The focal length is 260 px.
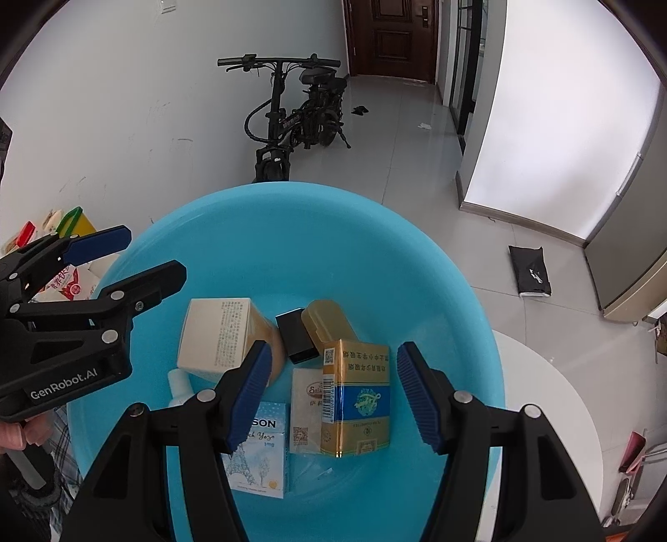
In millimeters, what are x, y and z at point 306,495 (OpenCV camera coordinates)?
(-22, 183, 160)

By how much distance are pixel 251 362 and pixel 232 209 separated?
139 millimetres

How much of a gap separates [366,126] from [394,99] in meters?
0.870

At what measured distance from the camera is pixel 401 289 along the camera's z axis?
0.161 meters

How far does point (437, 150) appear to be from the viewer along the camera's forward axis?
1636mm

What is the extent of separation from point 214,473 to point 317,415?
0.500ft

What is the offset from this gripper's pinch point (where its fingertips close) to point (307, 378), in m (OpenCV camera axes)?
(-0.021, 0.044, 0.070)

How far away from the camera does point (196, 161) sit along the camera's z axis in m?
0.964

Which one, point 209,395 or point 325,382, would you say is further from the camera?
point 325,382

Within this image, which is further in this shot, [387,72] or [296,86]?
[387,72]

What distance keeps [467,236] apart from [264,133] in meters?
1.380

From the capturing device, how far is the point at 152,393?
0.186 meters

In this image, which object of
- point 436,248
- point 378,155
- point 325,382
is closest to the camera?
point 436,248

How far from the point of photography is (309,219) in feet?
0.609

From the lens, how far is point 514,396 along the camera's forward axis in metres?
0.189

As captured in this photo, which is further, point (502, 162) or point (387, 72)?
point (387, 72)

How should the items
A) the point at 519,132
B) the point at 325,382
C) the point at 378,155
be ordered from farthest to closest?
1. the point at 378,155
2. the point at 519,132
3. the point at 325,382

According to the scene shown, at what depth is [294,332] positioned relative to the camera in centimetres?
21.7

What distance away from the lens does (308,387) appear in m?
0.195

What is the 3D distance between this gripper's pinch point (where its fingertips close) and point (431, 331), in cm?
5.9

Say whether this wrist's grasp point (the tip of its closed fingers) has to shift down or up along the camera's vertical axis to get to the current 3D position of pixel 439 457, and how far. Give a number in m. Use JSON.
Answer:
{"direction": "down", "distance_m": 0.059}

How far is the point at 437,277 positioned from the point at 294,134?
1.510m

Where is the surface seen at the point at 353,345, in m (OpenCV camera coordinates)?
(0.015, 0.047, 0.180)

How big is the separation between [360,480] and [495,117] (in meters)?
1.273

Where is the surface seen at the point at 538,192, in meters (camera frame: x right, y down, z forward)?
(1.111, -0.468, 0.985)

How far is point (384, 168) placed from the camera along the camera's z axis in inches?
60.29

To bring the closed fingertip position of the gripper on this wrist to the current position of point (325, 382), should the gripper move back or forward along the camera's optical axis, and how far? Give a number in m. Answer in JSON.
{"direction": "forward", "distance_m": 0.041}
